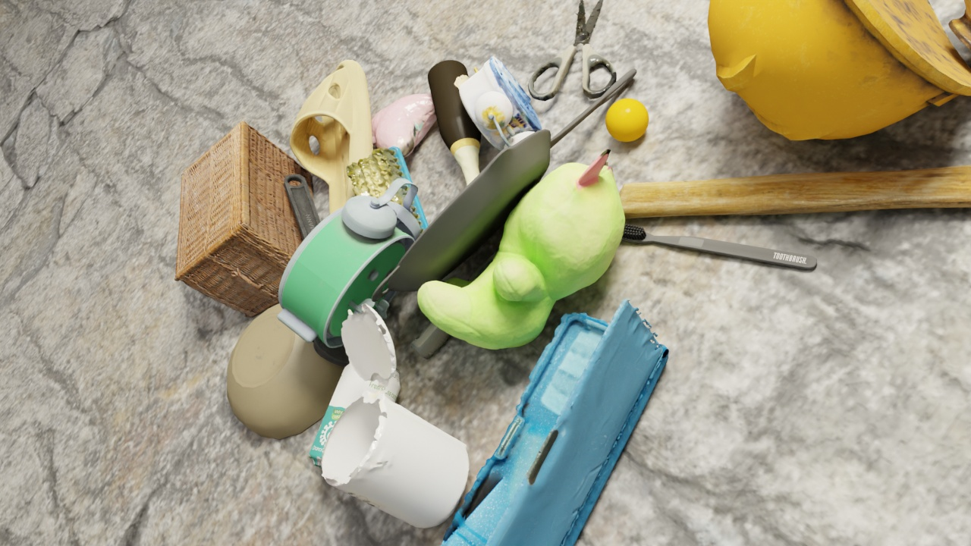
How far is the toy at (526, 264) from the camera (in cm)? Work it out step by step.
Opposite edges: (423, 315), (608, 151)
True span ≈ 20.6 cm
Span in pixels = √((608 − 423)² + (315 − 151)²) = 247 px
Focal length ≈ 700 px
Distance = focal length × true span ÷ span in pixels = 700 × 20.6 ÷ 247 = 58.4 cm
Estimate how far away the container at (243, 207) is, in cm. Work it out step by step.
Opposite edges: (246, 123), (246, 316)
True span ≈ 22.5 cm
Span in pixels = 316 − 123 = 193 px
Distance = focal length × true span ÷ span in pixels = 700 × 22.5 ÷ 193 = 81.6 cm
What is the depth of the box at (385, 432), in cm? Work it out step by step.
Opposite edges: (341, 329), (456, 506)
True span ≈ 16.5 cm
Span in pixels = √((456 − 341)² + (506 − 329)²) = 211 px
Distance = focal length × true span ÷ span in pixels = 700 × 16.5 ÷ 211 = 54.7 cm
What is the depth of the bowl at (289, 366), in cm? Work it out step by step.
Opposite edges: (239, 336), (322, 417)
True span ≈ 11.9 cm
Span in pixels = √((322 − 239)² + (417 − 336)²) = 116 px
Distance = focal length × true span ÷ span in pixels = 700 × 11.9 ÷ 116 = 71.8 cm
